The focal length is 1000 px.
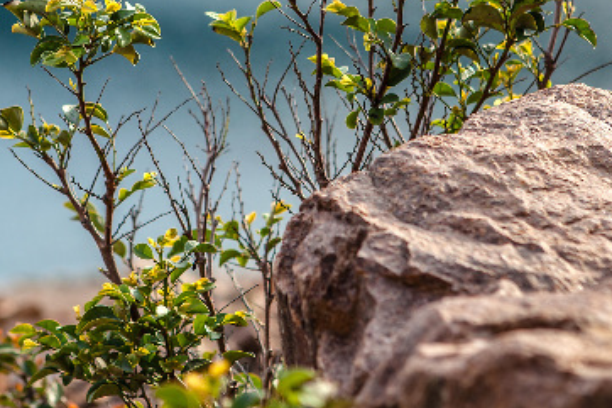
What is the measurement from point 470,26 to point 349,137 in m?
2.79

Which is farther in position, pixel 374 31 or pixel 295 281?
pixel 374 31

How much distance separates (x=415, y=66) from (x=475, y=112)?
19 centimetres

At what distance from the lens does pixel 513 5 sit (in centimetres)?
193

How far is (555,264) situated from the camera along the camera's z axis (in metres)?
1.50

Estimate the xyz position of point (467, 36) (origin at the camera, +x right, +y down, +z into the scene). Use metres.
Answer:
(0.33, -0.34, 2.03)

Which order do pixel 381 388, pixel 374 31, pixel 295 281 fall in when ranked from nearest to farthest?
pixel 381 388, pixel 295 281, pixel 374 31

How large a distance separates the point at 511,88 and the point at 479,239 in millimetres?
790

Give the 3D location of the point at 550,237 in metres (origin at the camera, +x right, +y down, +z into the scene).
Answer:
(0.37, 0.05, 1.56)

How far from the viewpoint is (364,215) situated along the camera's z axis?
1.59m

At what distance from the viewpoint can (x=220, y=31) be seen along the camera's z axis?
1947 mm

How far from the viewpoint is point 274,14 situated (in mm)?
8256

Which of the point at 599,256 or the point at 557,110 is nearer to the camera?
the point at 599,256

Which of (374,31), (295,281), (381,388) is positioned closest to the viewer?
(381,388)

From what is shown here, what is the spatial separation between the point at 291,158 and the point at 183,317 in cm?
59

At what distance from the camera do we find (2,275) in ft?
24.8

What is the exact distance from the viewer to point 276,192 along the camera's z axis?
2109 millimetres

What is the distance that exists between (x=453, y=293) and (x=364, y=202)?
0.24 metres

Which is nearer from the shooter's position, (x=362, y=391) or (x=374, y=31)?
(x=362, y=391)

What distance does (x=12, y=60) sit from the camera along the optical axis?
10.2 meters

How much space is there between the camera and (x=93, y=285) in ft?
20.4

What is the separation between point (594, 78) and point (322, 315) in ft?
16.2

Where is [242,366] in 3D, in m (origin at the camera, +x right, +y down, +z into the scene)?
(-0.13, 0.32, 2.03)
